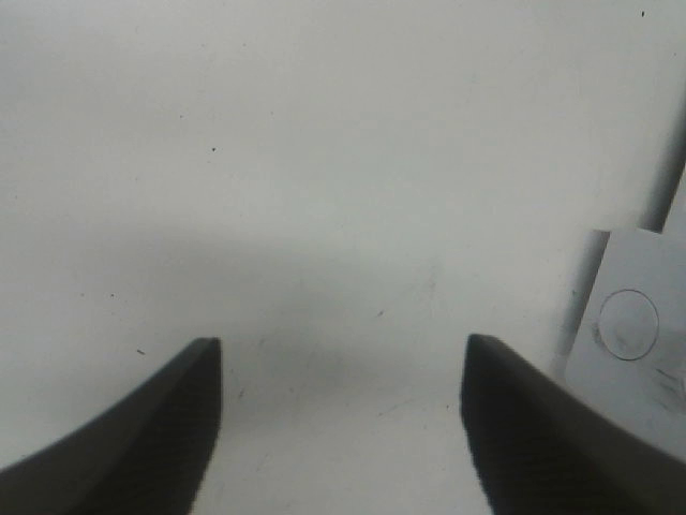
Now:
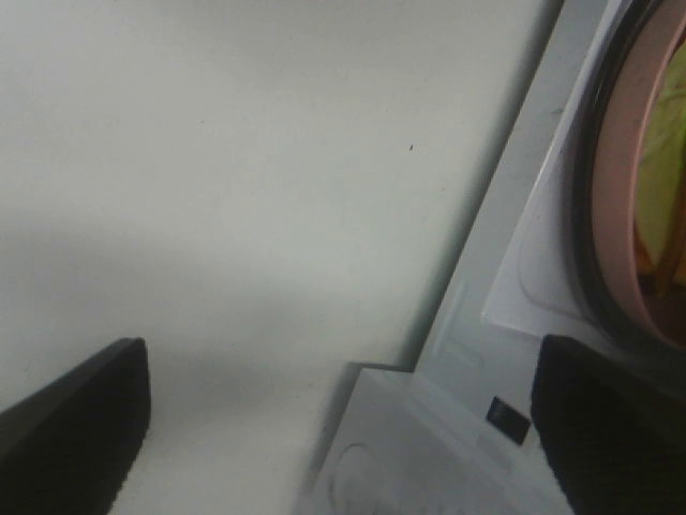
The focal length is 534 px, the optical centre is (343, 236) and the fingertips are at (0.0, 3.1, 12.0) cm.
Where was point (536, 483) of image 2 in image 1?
out of view
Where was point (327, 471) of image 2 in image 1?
[588, 322]
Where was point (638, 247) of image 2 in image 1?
out of view
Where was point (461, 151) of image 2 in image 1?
out of view
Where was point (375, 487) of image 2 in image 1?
[653, 321]
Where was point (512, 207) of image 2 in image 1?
out of view
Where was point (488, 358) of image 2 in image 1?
out of view
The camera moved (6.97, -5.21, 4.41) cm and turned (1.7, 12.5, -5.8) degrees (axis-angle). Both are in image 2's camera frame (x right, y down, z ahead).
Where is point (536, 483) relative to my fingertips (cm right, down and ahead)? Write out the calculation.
Match in image 1: out of view, so can't triangulate
Depth ≈ 19.2 cm
Right of the camera ≈ 6.9 cm
Down from the camera ≈ 8.7 cm
Offset = (right, down, depth) - fingertips = (6.9, 8.7, 19.2) - (0.0, 3.1, 12.0) = (6.9, 5.6, 7.2) cm
Between the fingers? no
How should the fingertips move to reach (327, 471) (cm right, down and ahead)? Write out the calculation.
Match in image 1: (588, 322)
Lens distortion: small
With the camera's turn undone = (588, 322) rotated by (-1.7, -12.5, 5.8) degrees = (449, 349)
Disparity in x = 449 - 327 = 122 px
Pixels from centre = 449 - 343 = 106 px
Depth = (focal length × move right - pixels from centre × move ahead) / disparity = (534 × 6.97 - 106 × 4.41) / 122 = (3721.98 - 467.46) / 122 = 3254.52 / 122 = 26.7 cm
Right of the camera = (x - centre x) × depth / focal length = (327 - 343) × 26.7 / 534 = -0.8 cm
Down from the camera = (y - centre y) × depth / focal length = (471 - 236) × 26.7 / 534 = 11.8 cm
Offset = (right, down, depth) - fingertips = (-0.8, 11.8, 26.7) - (0.0, 3.1, 12.0) = (-0.8, 8.7, 14.7) cm
Between the fingers? no
